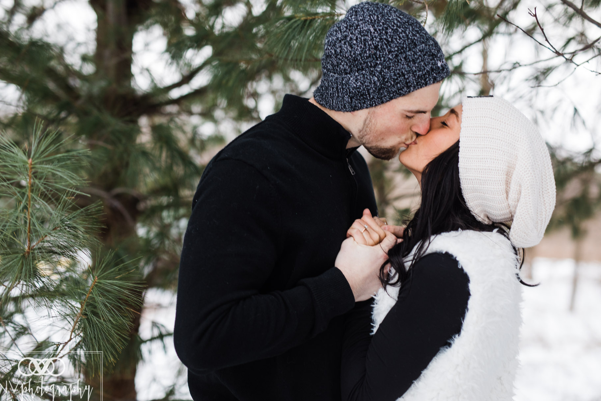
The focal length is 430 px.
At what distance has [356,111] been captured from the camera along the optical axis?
111 cm

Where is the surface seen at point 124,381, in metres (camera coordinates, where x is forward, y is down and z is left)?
(2.41, 1.00, 0.98)

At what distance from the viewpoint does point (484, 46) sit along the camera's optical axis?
1.91 m

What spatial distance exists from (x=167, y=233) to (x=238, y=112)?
77 centimetres

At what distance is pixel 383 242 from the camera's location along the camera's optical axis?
1039 millimetres

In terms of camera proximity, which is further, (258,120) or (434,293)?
(258,120)

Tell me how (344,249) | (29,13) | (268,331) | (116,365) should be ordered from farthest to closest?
(29,13) → (116,365) → (344,249) → (268,331)

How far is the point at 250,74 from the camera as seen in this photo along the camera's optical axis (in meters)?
1.91

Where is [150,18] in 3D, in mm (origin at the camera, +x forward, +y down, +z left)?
(2360, -977, 803)

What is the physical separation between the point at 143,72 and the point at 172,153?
0.58 meters

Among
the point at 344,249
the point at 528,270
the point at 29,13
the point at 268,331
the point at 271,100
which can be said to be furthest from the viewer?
the point at 528,270

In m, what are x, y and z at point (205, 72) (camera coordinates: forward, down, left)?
(2.26, -0.66, 0.49)

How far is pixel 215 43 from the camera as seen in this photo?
200 cm

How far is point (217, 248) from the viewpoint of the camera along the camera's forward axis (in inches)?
32.2

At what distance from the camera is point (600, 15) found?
6.25 feet

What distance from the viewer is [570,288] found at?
755cm

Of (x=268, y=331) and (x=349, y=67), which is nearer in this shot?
(x=268, y=331)

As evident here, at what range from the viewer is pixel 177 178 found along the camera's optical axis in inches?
88.5

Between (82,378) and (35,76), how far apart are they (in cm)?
127

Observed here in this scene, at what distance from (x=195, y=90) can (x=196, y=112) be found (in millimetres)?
456

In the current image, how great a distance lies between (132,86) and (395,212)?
4.94ft

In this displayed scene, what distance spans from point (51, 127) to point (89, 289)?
104 centimetres

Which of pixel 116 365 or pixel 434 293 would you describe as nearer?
pixel 434 293
